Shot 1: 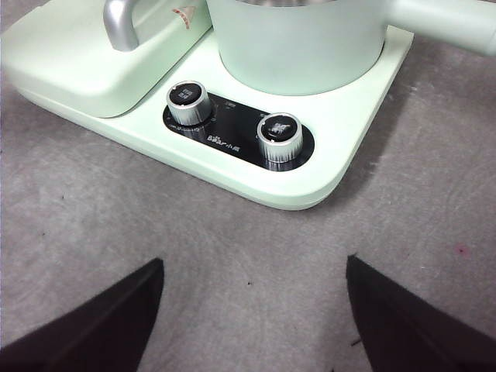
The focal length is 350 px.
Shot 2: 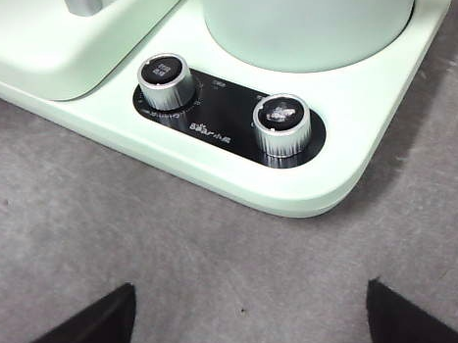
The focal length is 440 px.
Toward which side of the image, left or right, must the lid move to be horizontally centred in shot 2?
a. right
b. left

a

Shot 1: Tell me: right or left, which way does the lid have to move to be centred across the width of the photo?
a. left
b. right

b

